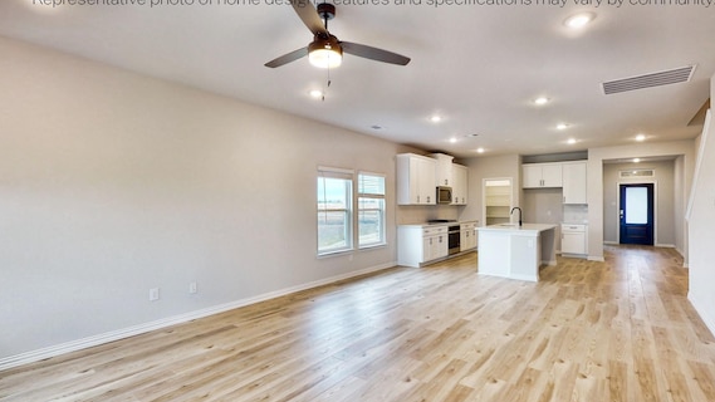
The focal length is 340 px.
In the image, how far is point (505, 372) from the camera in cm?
260

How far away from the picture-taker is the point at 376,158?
6.69 m

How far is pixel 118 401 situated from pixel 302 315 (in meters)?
1.90

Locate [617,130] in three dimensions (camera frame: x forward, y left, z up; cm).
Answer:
(577, -457, 124)

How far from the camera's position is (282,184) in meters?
4.96

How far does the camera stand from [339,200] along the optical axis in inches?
235

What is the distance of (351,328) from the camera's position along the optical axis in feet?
11.8

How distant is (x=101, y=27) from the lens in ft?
8.97

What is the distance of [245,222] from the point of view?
451cm

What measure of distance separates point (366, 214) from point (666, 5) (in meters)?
4.95

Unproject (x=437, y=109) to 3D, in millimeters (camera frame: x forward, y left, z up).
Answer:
(4750, -1139, 1277)

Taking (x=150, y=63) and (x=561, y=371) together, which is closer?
(x=561, y=371)

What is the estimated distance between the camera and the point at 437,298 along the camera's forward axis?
4.66m

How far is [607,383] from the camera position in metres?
2.38

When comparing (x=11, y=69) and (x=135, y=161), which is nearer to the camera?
(x=11, y=69)

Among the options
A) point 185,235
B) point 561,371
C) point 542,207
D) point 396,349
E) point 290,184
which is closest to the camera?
point 561,371

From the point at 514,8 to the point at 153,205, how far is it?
3.75 meters

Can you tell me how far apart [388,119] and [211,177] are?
2.70 metres

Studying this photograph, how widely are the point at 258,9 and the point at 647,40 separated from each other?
305cm

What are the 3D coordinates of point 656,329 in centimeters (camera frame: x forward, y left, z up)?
(338, -311, -134)

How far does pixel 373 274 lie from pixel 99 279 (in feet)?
13.3

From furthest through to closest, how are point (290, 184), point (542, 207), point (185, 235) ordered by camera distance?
point (542, 207)
point (290, 184)
point (185, 235)

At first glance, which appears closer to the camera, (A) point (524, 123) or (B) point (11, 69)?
(B) point (11, 69)
